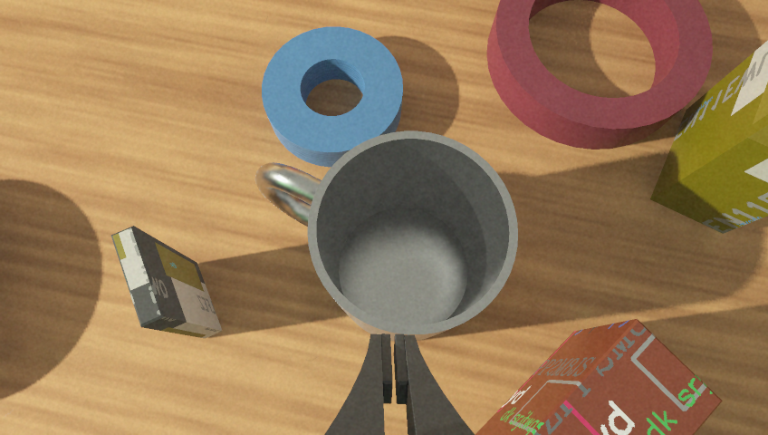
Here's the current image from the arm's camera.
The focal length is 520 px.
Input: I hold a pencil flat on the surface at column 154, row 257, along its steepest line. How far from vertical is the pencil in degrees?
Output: 0°
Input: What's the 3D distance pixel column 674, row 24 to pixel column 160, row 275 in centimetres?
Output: 27.1 cm
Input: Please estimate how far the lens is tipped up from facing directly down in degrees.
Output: 16°
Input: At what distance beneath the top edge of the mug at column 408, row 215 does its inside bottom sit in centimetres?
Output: 7.7 cm
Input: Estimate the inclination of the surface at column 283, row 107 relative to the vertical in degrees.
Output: 90°
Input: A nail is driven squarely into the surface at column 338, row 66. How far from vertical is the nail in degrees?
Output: 90°
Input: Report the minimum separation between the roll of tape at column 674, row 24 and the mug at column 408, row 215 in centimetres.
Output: 6.7 cm
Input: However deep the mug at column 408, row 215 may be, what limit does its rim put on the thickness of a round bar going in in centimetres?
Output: 6.5 cm
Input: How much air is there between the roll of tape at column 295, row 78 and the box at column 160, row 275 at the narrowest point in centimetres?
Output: 7.2 cm
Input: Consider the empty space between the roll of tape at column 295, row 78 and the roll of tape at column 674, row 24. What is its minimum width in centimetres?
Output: 5.1 cm
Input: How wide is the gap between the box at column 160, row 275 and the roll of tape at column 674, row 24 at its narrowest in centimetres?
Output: 17.7 cm
